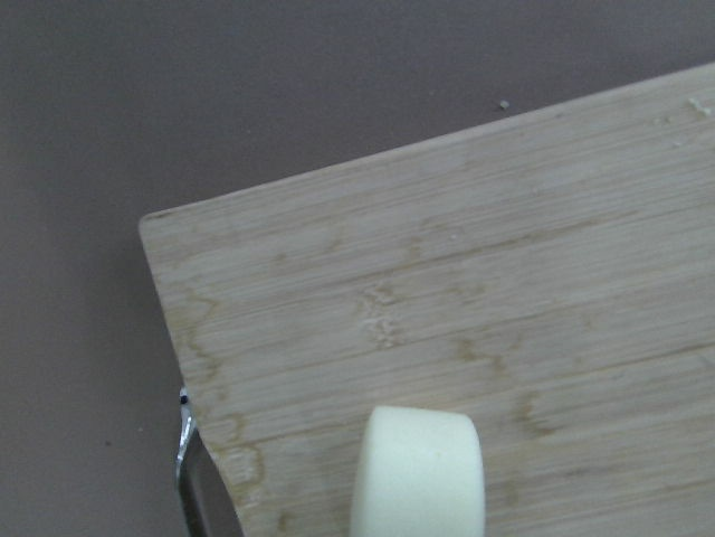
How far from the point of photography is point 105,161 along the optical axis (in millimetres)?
189

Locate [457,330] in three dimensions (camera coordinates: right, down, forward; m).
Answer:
(0.032, 0.020, 0.165)

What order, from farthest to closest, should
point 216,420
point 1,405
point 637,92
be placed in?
point 1,405, point 216,420, point 637,92

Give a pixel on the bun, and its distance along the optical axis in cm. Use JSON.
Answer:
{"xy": [419, 469], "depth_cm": 13.9}

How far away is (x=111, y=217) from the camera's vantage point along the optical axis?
191 millimetres

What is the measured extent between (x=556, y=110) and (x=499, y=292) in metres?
0.058

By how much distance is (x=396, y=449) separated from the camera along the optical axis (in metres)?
0.143

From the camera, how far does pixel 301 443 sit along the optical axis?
173mm

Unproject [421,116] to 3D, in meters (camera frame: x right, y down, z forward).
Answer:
(0.022, -0.052, 0.178)

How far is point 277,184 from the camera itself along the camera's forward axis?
16.6cm

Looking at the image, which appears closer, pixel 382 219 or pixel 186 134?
pixel 382 219

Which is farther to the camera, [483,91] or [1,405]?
[1,405]

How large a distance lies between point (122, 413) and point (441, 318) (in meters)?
0.129

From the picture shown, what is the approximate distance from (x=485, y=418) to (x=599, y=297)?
53mm

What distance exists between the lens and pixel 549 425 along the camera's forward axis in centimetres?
16.6

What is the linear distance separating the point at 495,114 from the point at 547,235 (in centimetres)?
4.7

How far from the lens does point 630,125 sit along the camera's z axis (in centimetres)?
15.6

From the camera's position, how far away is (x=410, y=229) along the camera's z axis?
6.43 inches
